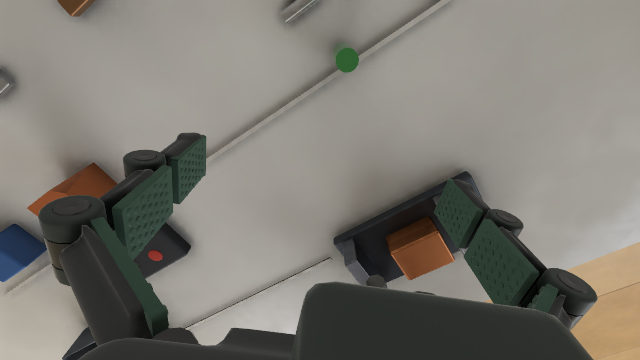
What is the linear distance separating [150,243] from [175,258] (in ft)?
0.105

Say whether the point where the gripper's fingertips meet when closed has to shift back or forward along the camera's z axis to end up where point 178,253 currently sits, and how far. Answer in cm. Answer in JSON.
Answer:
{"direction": "forward", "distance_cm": 16.8}

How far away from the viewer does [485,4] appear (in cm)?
24.1

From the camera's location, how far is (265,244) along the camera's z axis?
0.357m

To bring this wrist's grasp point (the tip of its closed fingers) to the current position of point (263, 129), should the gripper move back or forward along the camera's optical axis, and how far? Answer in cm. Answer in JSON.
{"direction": "forward", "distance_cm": 11.8}

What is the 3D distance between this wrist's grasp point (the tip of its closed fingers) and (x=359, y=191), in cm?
15.6

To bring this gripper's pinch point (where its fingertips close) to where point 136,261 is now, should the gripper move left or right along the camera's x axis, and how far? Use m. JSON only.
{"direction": "left", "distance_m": 0.219}

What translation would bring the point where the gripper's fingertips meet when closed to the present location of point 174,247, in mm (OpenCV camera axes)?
(-170, 79, 165)

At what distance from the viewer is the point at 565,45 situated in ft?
0.836

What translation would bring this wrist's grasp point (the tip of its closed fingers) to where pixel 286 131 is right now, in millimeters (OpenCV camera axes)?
(-37, -45, 119)

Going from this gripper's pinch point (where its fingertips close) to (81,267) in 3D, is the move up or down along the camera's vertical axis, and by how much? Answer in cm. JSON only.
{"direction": "down", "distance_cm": 2.6}

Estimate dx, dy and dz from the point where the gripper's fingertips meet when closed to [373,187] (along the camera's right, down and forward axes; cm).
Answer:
(5.3, 1.0, 14.8)

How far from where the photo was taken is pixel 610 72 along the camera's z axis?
265mm

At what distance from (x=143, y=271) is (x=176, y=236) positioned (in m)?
0.064

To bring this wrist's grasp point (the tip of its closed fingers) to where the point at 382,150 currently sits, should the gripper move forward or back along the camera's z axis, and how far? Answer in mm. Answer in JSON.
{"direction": "forward", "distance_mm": 128}

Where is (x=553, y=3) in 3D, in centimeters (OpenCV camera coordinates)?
(18.9, -14.3, 24.0)

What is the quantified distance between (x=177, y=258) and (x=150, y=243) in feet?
0.111

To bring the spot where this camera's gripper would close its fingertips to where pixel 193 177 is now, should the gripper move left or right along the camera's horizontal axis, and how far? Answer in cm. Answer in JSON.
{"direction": "left", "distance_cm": 6.9}

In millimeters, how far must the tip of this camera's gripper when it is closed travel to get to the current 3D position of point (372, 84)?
137

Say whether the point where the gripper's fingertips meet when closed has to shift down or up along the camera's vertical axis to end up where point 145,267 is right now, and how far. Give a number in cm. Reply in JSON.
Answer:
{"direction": "down", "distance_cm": 10.6}
